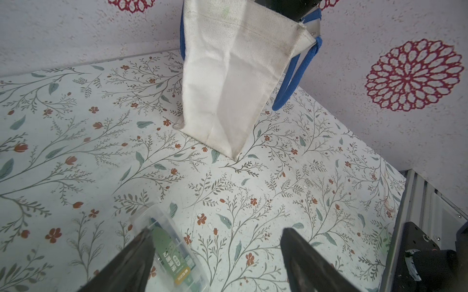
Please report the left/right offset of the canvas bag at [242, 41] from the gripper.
2.4cm to the right, more or less.
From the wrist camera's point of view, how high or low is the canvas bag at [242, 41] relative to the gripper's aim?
10.2cm up relative to the gripper axis.
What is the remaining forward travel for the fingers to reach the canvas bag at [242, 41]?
Around 16.9cm to go.
